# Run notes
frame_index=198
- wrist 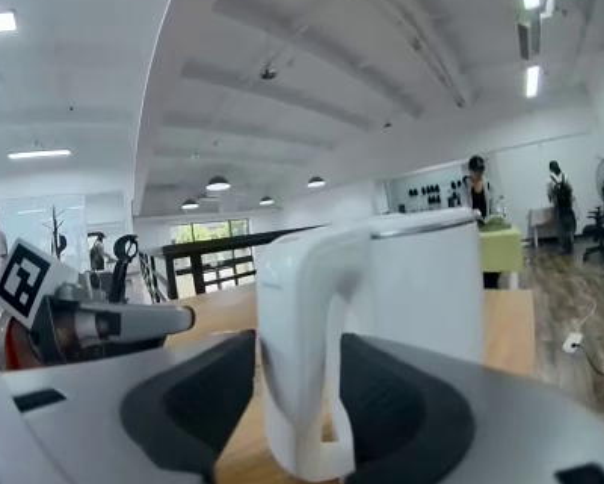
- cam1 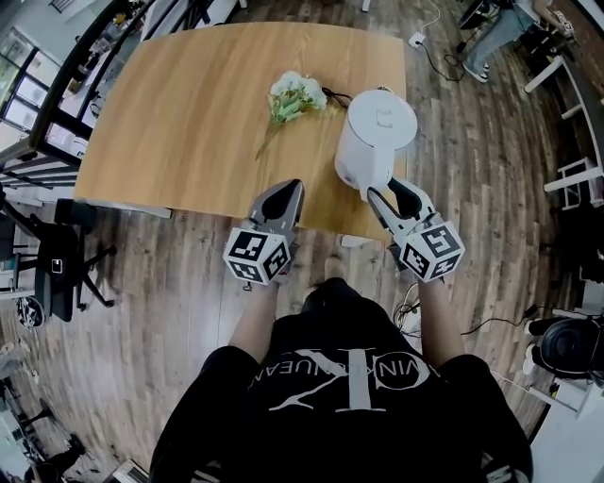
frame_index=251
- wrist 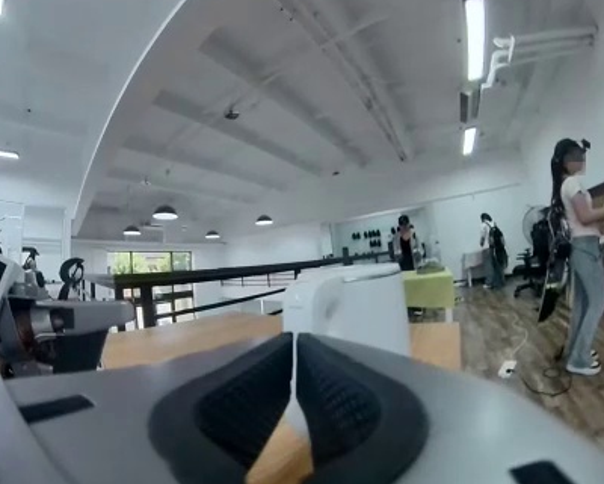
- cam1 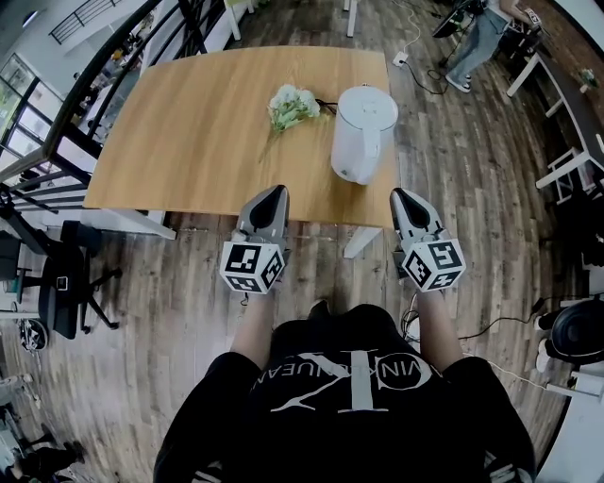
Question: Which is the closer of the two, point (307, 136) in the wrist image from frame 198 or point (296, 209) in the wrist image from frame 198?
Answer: point (307, 136) in the wrist image from frame 198

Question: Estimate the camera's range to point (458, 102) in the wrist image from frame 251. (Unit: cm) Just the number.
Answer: 341

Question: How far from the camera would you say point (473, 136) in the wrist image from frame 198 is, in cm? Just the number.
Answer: 459

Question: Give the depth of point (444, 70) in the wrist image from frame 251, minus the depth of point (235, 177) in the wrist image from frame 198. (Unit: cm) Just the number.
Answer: -473

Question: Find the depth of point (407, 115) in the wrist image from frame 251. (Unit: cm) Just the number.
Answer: 404

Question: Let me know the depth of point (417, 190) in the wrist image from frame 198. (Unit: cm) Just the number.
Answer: 667

